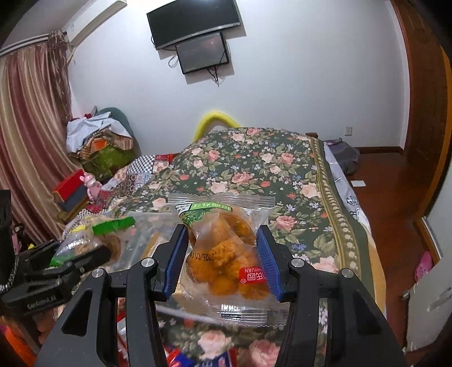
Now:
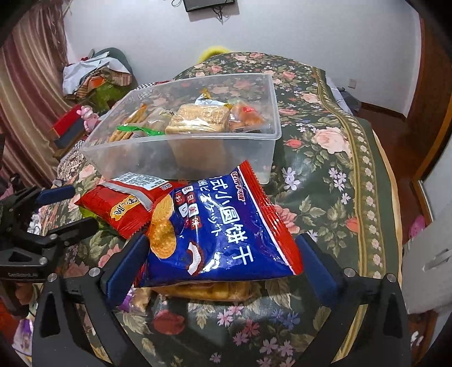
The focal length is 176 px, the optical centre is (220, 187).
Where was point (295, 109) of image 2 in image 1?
[294, 216]
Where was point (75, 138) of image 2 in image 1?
[79, 205]
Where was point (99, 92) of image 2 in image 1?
[101, 155]
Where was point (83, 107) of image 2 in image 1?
[86, 174]
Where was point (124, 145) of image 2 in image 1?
hidden
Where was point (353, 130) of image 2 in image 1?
[347, 254]
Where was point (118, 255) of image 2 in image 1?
on the gripper
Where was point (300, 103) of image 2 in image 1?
[299, 201]
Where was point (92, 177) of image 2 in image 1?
hidden
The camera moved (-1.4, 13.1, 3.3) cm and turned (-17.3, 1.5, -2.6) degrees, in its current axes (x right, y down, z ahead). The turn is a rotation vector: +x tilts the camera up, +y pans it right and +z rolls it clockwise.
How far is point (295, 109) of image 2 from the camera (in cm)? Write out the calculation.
Same point in image 1: (294, 216)
Lens distortion: too large to triangulate
Estimated depth ≈ 33.6 cm
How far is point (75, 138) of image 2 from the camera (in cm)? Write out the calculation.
Same point in image 1: (79, 205)
Lens distortion: too large to triangulate
Estimated depth ≈ 84.4 cm
